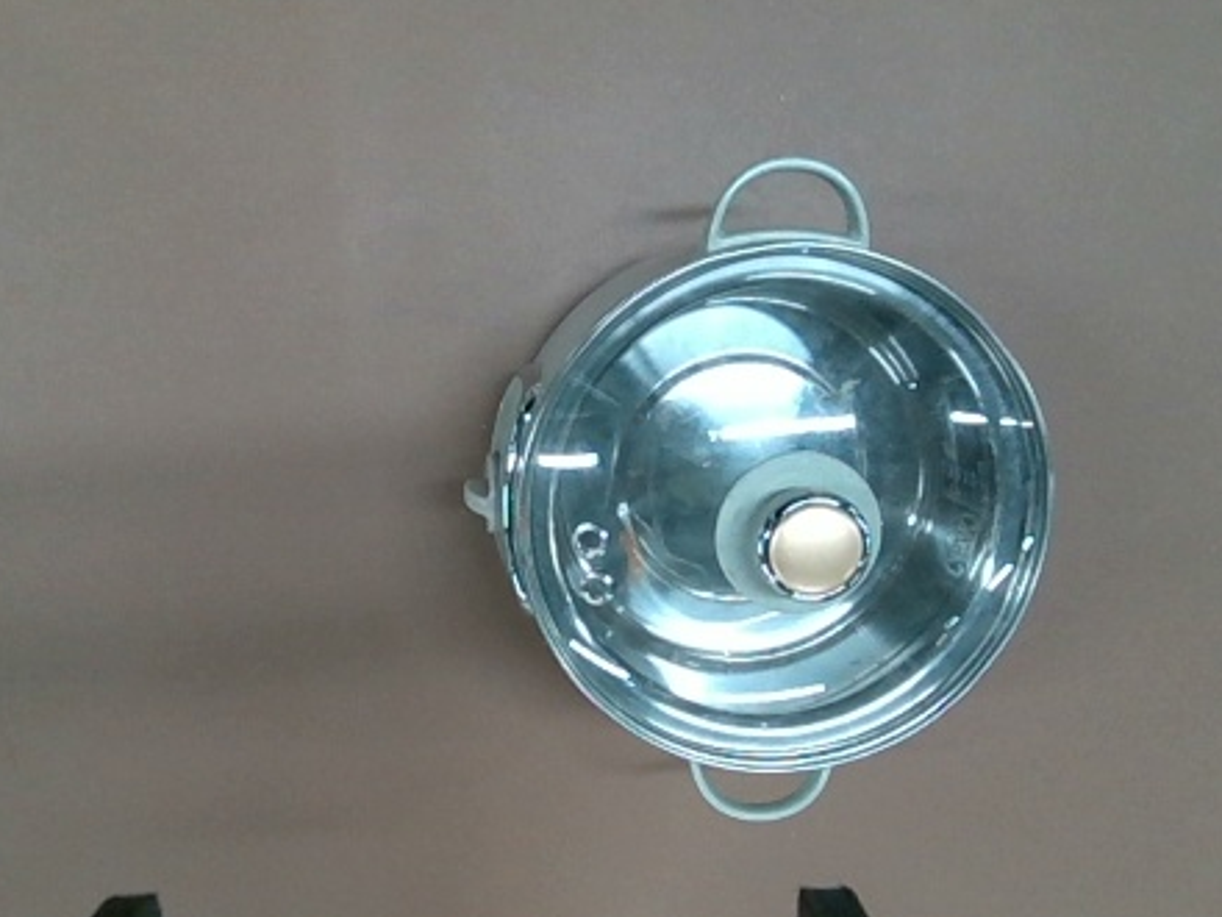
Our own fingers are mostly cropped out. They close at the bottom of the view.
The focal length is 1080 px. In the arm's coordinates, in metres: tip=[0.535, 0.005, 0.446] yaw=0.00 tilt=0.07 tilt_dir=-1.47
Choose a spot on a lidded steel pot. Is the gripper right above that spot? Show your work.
Lidded steel pot: at (787, 532)
Spot straight below the gripper: (517, 515)
Error right in the image ≈ 0.110 m
Error up in the image ≈ 0.001 m
Image right, in the arm's axes = (cos(yaw), sin(yaw)) = (cos(0.00), sin(0.00)) = (1.000, 0.000)
Image up, in the arm's axes = (-sin(yaw), cos(yaw)) = (0.000, 1.000)
Move = error right × image right + error up × image up = 0.110 × (1.000, 0.000) + 0.001 × (0.000, 1.000) = (0.110, 0.001) m
Target = tip + move = (0.535, 0.005) + (0.110, 0.001) = (0.645, 0.006) m
Length of the move = √(0.110² + 0.001²) = 0.110 m
Lined up (within 0.02 m)? 0.110 ≥ 0.02, so no
